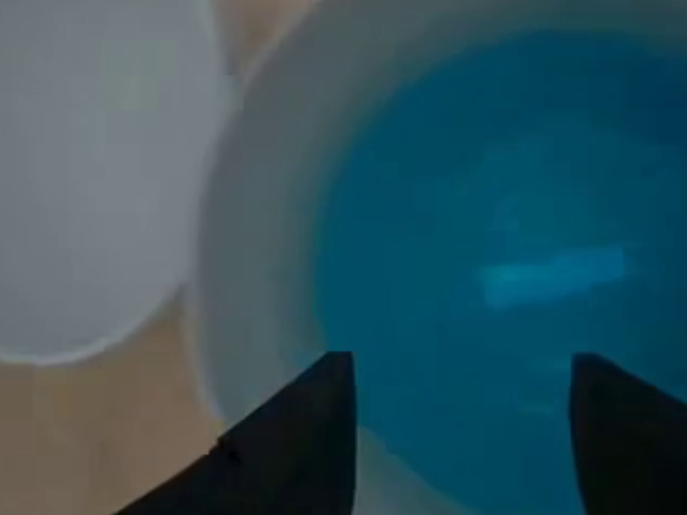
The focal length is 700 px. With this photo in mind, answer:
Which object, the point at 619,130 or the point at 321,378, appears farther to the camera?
the point at 619,130

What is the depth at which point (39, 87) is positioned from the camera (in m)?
0.28

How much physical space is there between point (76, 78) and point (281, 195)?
0.14 m

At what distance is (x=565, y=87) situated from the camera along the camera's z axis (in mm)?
205

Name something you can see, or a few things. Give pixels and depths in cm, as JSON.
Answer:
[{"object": "blue bowl", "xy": [586, 279], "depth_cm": 21.8}]

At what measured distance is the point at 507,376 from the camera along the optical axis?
0.22m

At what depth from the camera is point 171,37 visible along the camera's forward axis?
273 millimetres

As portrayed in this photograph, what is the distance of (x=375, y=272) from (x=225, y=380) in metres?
0.06

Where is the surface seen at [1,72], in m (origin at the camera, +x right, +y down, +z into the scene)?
(-0.131, -0.071, 0.274)

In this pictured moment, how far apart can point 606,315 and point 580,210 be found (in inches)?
1.35

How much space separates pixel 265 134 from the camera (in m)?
0.19

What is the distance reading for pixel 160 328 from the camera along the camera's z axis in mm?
293

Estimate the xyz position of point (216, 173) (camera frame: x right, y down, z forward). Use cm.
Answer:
(-3.3, -2.2, 18.4)

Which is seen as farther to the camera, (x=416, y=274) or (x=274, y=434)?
(x=416, y=274)

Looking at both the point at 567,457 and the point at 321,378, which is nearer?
the point at 321,378

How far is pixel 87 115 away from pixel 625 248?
0.22m

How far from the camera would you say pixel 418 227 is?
22.7cm

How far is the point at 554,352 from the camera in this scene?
22.1cm
